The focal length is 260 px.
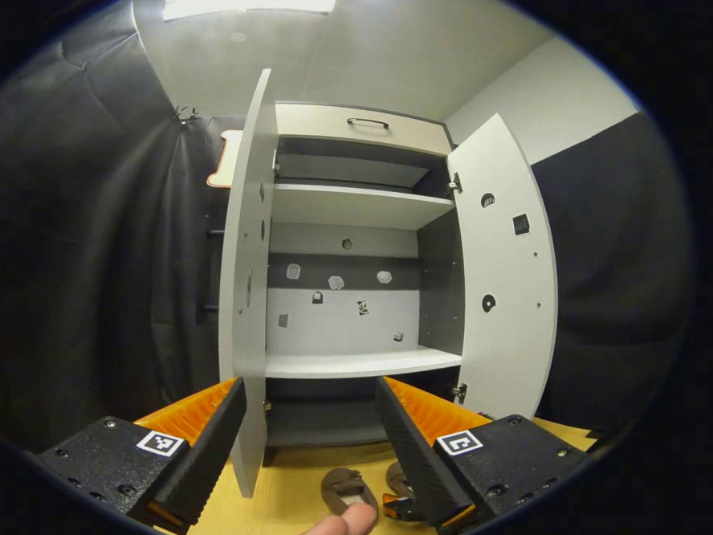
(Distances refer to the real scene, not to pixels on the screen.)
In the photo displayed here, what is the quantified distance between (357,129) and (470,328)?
2.126 ft

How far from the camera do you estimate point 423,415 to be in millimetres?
103

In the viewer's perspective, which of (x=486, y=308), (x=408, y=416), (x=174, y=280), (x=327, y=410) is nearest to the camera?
(x=408, y=416)

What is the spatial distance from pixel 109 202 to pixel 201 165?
0.455 m

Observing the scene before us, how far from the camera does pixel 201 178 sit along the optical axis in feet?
2.545

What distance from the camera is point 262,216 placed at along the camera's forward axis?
1.379 feet

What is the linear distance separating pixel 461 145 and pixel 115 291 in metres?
1.032

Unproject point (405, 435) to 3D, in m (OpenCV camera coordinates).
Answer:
(0.026, 0.085, 0.091)

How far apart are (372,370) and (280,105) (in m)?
0.823

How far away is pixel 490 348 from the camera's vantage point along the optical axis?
48.0cm

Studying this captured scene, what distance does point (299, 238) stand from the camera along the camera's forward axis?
0.816 meters

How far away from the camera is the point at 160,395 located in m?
0.566

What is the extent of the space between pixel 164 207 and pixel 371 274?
784 millimetres

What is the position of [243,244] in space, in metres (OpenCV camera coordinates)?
(-0.129, -0.030, 0.273)

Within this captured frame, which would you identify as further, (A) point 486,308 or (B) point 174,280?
(B) point 174,280

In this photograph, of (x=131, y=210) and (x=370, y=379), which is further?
(x=370, y=379)

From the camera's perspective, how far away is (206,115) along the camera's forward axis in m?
0.832

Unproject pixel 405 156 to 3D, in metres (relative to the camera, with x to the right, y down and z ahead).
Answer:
(0.158, -0.367, 0.684)

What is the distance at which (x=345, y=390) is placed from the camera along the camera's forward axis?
0.725 meters

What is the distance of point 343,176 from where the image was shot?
32.16 inches

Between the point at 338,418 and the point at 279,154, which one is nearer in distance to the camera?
the point at 338,418

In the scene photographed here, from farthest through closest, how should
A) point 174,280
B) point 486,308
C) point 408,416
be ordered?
point 174,280
point 486,308
point 408,416

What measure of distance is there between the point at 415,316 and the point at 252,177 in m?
0.746
